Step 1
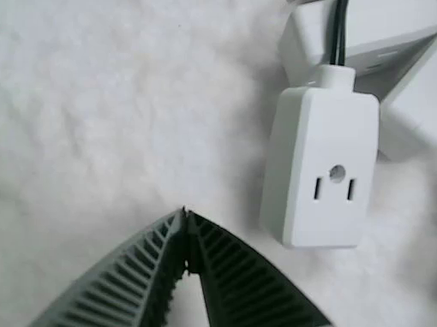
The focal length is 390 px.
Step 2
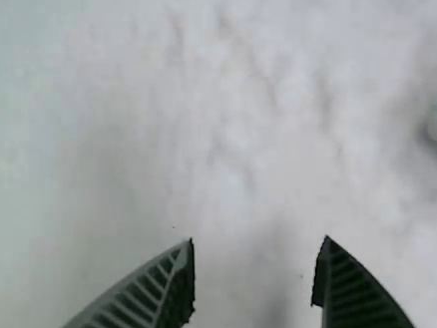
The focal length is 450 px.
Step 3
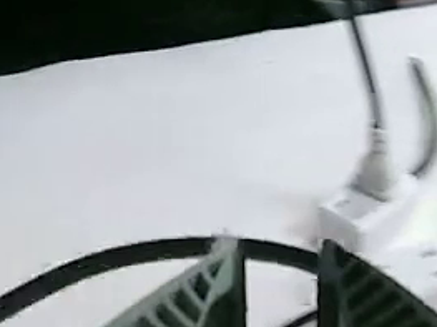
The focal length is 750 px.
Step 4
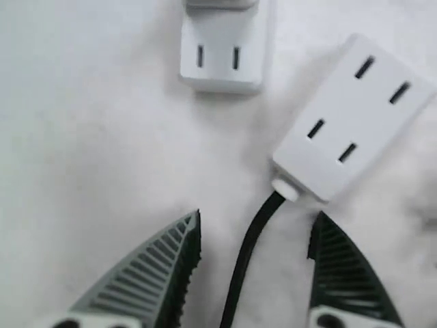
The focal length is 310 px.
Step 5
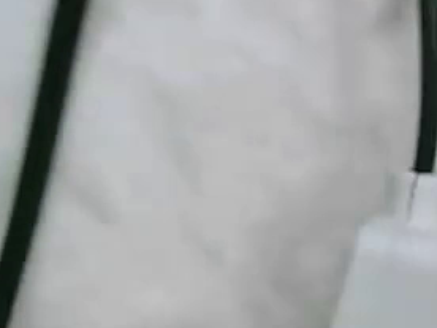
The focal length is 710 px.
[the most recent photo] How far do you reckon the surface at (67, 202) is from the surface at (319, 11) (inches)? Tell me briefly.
~2.3 inches
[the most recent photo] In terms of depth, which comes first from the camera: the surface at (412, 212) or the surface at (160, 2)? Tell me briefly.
the surface at (412, 212)
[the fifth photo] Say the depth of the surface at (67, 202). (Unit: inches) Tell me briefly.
5.5 inches.
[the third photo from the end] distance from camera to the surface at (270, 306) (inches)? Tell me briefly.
Looks like 13.2 inches.
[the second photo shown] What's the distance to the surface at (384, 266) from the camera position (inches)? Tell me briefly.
Its depth is about 5.4 inches.
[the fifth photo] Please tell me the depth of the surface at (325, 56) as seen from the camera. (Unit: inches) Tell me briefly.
I'd estimate 4.9 inches.
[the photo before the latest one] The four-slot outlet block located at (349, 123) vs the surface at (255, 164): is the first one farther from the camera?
No
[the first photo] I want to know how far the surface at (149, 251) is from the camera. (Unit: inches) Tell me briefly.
It's about 4.3 inches away.
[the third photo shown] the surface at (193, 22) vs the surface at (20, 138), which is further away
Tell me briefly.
It would be the surface at (193, 22).
